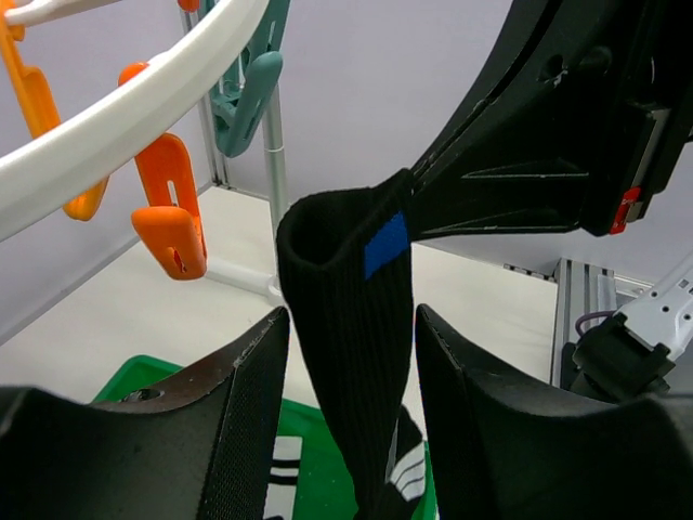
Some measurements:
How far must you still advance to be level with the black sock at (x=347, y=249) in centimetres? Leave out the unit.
0.6
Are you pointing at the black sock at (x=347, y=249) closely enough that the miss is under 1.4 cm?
no
